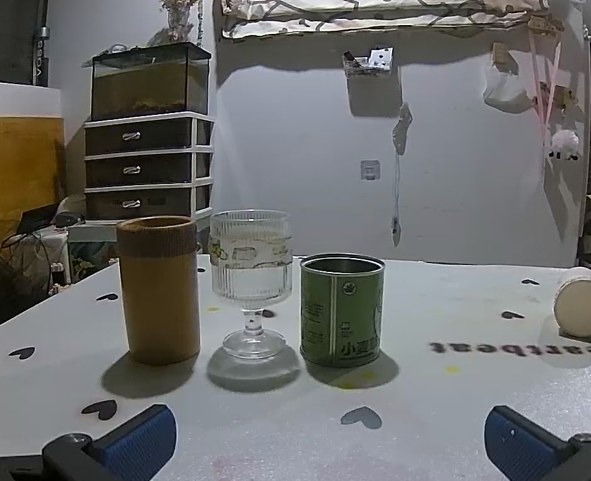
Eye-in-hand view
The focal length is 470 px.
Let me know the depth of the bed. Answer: No bed in this image.
The spot at pixel column 9, row 431 or the green tin, which one's closer? Answer: The spot at pixel column 9, row 431.
What distance is the white cup at column 581, row 304 from the camera at? Answer: 0.424 metres.
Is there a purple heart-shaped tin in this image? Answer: No.
Give the pixel coordinates of the fish tank. Answer: column 149, row 85
